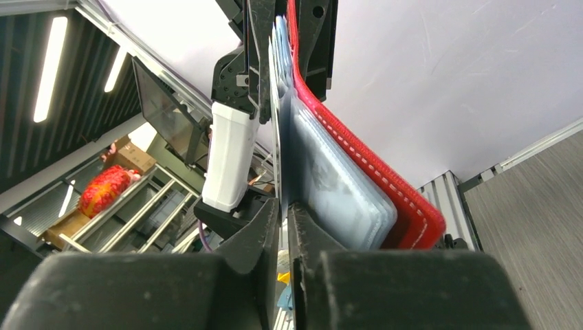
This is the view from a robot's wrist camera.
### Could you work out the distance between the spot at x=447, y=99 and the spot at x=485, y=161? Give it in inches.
7.0 inches.

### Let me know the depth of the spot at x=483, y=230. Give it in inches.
20.1 inches.

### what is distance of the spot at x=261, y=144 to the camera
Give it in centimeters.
78.0 centimeters.

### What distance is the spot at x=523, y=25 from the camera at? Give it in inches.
20.1 inches.

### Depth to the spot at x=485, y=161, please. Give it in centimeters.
66.1 centimeters.

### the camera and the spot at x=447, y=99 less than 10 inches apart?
No.

